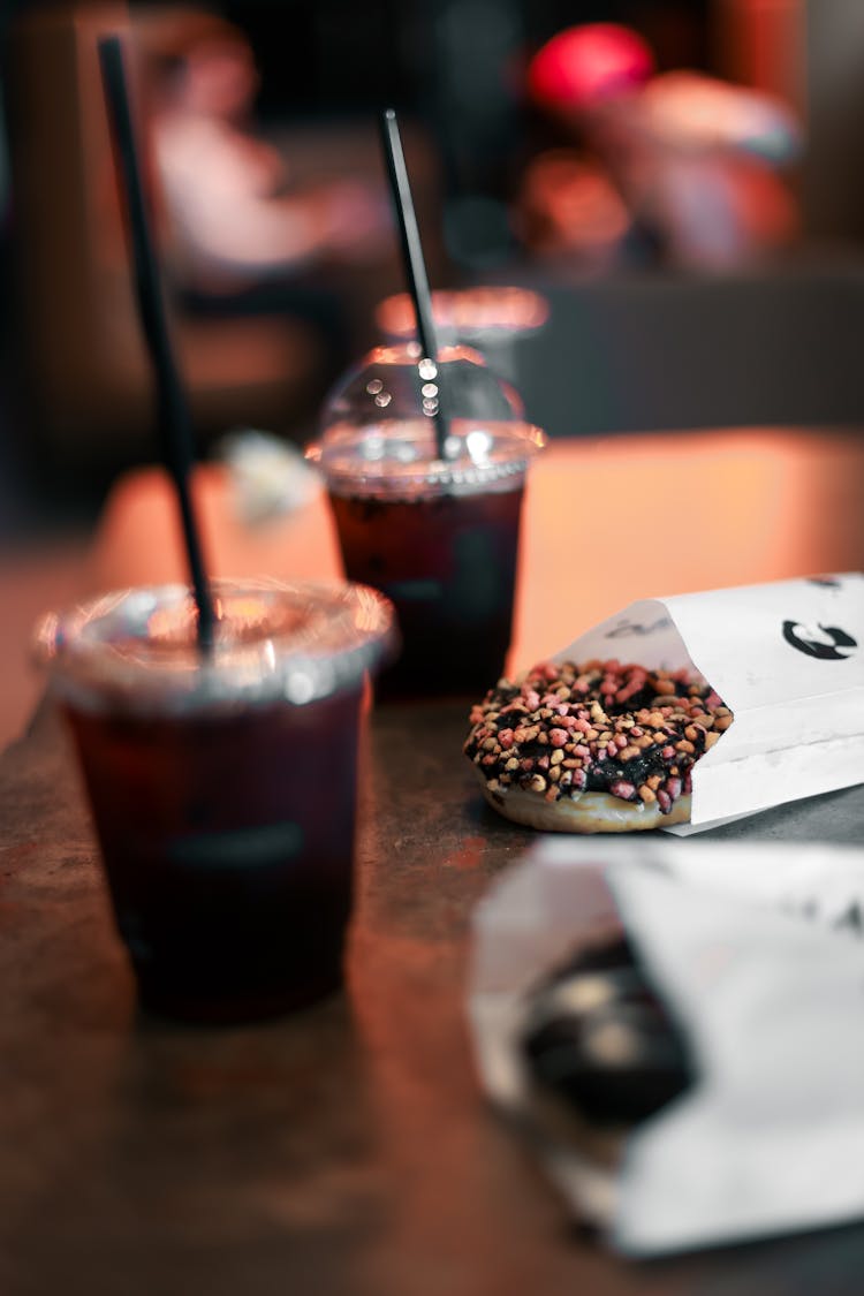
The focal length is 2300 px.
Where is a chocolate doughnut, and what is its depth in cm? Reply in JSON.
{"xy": [593, 745], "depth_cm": 72.0}
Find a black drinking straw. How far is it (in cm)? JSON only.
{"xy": [156, 321], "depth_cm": 58.8}
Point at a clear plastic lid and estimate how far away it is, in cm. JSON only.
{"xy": [240, 657], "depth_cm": 59.5}
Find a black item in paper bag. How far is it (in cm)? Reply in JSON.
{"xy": [604, 1038], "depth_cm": 56.5}
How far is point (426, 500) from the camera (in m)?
0.85
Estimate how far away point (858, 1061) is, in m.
0.55
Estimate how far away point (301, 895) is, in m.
0.62
